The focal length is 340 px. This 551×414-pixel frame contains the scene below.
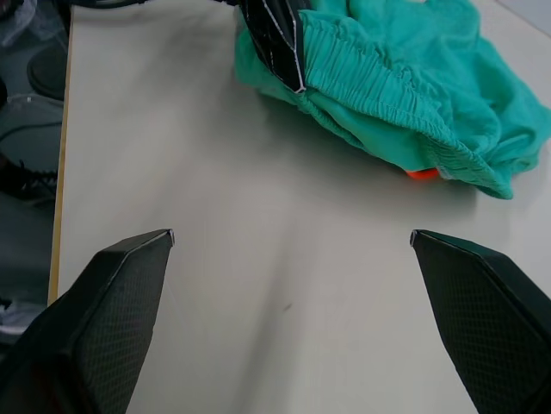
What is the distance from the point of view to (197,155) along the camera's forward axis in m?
0.215

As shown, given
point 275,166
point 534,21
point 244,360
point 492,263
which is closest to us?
point 492,263

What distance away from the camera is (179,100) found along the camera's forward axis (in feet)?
0.794

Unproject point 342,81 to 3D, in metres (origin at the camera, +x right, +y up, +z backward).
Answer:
(0.037, 0.068, -0.184)

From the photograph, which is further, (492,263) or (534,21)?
(534,21)

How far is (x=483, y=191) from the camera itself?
8.57 inches

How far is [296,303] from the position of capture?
171 millimetres

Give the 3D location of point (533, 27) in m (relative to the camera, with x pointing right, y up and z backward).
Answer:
(0.305, 0.211, -0.394)

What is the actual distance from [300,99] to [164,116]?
0.316ft

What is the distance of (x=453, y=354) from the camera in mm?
80

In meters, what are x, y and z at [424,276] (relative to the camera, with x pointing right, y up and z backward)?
(0.043, -0.020, -0.097)

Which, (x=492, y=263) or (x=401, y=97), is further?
(x=401, y=97)

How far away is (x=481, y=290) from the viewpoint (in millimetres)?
69

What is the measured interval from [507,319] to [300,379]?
112 mm

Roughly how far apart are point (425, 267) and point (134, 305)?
77mm

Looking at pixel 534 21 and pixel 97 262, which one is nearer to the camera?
pixel 97 262

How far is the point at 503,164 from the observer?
218mm

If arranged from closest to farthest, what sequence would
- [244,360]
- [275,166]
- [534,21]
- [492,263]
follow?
1. [492,263]
2. [244,360]
3. [275,166]
4. [534,21]

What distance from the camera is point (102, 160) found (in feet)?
0.664

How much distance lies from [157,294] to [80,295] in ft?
0.096

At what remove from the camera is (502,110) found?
9.54 inches

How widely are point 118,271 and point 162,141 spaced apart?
0.542ft

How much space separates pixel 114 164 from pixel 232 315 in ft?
0.377
